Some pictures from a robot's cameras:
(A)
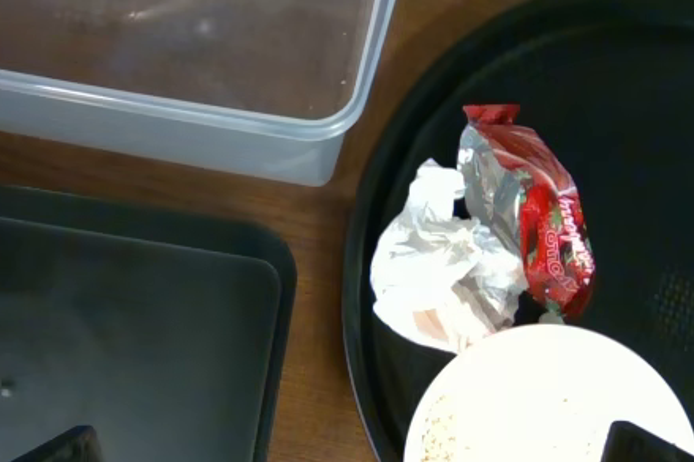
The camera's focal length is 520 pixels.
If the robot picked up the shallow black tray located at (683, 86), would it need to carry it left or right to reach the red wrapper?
Left
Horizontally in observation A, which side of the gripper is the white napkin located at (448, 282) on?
Right
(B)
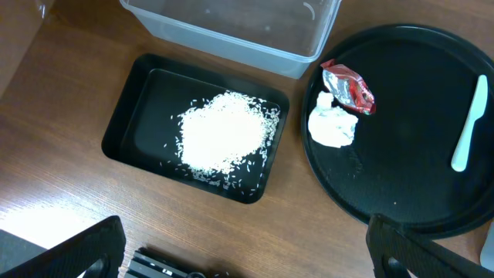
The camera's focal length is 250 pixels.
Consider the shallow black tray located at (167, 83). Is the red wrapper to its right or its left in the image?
Right
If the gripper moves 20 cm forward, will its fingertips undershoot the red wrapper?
Yes
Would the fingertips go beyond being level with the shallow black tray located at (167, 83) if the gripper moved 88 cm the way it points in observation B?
Yes
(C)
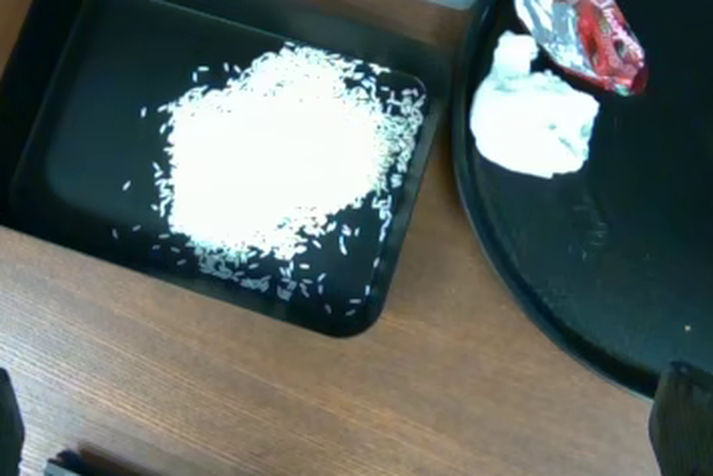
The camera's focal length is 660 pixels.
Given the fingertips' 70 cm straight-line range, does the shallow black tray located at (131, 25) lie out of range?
No
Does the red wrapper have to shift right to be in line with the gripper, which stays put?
No
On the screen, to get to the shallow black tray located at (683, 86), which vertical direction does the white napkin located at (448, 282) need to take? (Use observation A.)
Up
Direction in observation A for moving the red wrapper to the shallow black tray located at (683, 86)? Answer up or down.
Up
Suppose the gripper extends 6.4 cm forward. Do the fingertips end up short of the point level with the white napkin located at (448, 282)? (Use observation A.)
Yes
